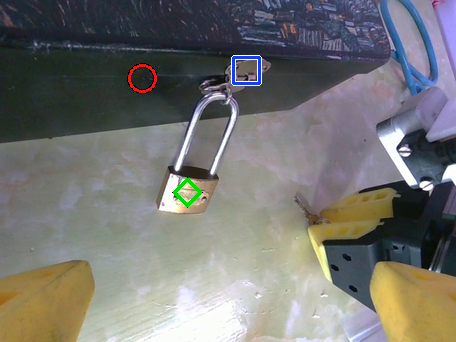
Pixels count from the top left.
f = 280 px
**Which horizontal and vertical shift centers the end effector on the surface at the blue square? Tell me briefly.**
It needs 6 mm to the right and 52 mm up.

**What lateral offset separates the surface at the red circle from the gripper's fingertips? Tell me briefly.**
Should be 34 mm to the left.

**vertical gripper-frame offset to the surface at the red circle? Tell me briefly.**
About 51 mm up.

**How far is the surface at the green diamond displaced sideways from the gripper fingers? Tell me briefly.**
Best guess: 25 mm to the left.

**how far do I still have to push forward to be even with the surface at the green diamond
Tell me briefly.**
60 mm.

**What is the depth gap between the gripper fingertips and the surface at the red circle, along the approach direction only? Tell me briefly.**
About 40 mm, forward only.

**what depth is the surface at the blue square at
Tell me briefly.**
Depth: 120 mm.

